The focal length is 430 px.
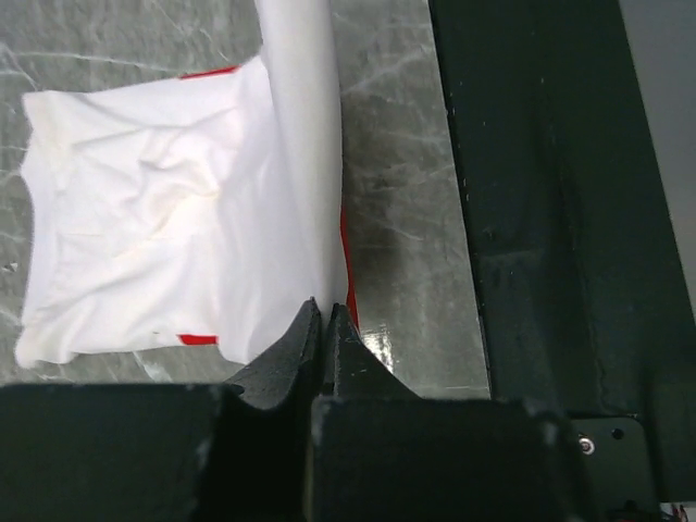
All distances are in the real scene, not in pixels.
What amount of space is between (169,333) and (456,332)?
22.1cm

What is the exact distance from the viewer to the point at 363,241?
31.5 centimetres

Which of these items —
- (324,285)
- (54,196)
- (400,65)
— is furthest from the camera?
(54,196)

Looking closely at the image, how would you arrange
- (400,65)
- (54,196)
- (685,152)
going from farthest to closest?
(54,196), (400,65), (685,152)

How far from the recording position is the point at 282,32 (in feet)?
0.43

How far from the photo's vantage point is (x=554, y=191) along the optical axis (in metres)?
0.28

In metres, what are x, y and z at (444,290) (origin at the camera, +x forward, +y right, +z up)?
(0.297, 0.068, -0.019)

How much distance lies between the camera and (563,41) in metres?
0.29

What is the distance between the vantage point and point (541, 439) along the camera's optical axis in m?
0.03

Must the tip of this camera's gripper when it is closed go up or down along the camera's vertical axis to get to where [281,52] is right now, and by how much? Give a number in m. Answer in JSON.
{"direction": "up", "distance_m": 0.084}

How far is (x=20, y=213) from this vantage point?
0.41 meters

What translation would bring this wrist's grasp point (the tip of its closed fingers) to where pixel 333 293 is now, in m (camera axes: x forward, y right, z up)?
(-0.009, 0.002, 0.008)

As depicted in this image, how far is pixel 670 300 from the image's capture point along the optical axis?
0.26 m

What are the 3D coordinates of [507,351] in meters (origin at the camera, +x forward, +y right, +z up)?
(0.281, 0.107, -0.058)

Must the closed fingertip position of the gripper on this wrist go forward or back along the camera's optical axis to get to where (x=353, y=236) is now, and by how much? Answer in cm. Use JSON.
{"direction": "forward", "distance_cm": 16.8}

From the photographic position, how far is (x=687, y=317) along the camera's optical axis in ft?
0.83

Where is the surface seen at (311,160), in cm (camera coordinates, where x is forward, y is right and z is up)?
(13.8, -1.1, 3.3)

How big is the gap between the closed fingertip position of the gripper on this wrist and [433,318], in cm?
16.4

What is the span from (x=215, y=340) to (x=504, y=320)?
21.2 centimetres

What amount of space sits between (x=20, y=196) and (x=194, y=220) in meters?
0.21

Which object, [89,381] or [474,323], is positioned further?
[89,381]

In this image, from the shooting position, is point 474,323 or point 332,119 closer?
point 332,119

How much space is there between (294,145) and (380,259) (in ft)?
0.60

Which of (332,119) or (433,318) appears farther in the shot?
(433,318)

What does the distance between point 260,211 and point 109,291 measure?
6.08 inches

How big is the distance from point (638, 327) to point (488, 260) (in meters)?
0.10

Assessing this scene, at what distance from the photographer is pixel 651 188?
0.867 ft
